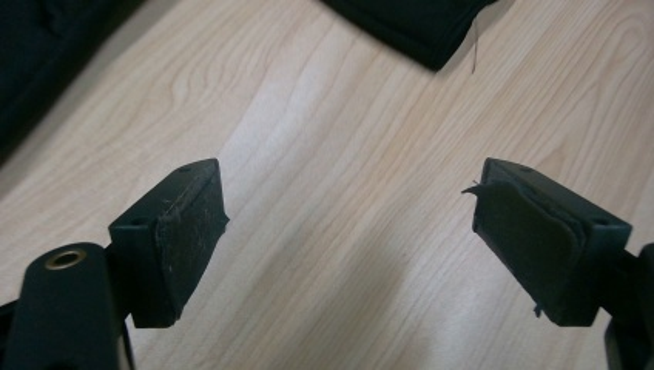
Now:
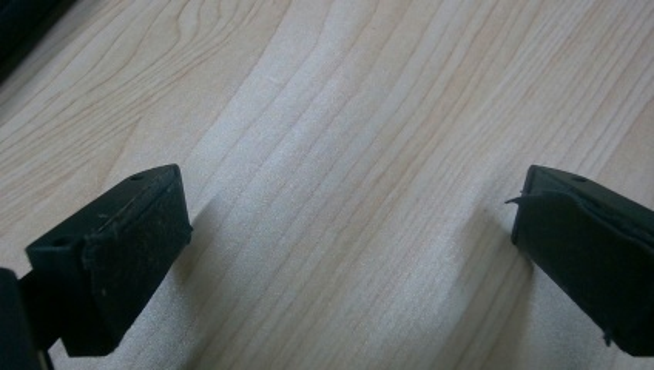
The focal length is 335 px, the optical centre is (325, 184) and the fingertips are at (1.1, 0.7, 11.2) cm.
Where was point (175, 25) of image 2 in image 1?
[168, 92]
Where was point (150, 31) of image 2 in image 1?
[148, 97]
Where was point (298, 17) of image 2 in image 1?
[270, 89]
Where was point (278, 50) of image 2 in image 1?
[253, 117]
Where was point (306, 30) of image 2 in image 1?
[276, 100]
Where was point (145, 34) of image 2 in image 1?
[144, 99]
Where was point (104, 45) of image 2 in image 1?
[109, 108]
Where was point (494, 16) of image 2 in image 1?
[426, 94]
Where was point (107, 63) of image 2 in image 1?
[112, 125]
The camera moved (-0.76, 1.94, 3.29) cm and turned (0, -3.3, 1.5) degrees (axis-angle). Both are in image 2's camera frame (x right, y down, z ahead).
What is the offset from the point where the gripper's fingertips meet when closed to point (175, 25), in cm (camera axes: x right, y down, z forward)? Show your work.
In image 1: (168, 92)
Lens distortion: small
With the camera's turn undone = (168, 92) rotated by (0, 3.3, -1.5) degrees = (189, 98)
Shift in y = 98 - 25 = 73 px
Pixels from centre = 98 - 184 = -86 px
Depth = (focal length * move down - pixels from centre * move ahead) / shift = (335 * 1.94 - (-86) * 3.29) / 73 = (649.9 - (-282.94)) / 73 = 932.84 / 73 = 12.8 cm
Right of the camera = (x - centre x) * depth / focal length = (175 - 325) * 12.8 / 335 = -5.7 cm
Down from the camera = (y - centre y) * depth / focal length = (25 - 184) * 12.8 / 335 = -6.1 cm
Offset = (right, down, depth) - fingertips = (-5.7, -6.1, 12.8) - (1.1, 0.7, 11.2) = (-6.8, -6.8, 1.6) cm
Between the fingers? no
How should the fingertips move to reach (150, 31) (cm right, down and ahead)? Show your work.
In image 1: (148, 97)
Lens distortion: small
With the camera's turn undone = (148, 97) rotated by (0, 3.3, -1.5) degrees = (170, 104)
Shift in y = 104 - 31 = 73 px
Pixels from centre = 104 - 184 = -80 px
Depth = (focal length * move down - pixels from centre * move ahead) / shift = (335 * 1.94 - (-80) * 3.29) / 73 = (649.9 - (-263.2)) / 73 = 913.1 / 73 = 12.5 cm
Right of the camera = (x - centre x) * depth / focal length = (150 - 325) * 12.5 / 335 = -6.5 cm
Down from the camera = (y - centre y) * depth / focal length = (31 - 184) * 12.5 / 335 = -5.7 cm
Offset = (right, down, depth) - fingertips = (-6.5, -5.7, 12.5) - (1.1, 0.7, 11.2) = (-7.6, -6.4, 1.3) cm
Between the fingers? no
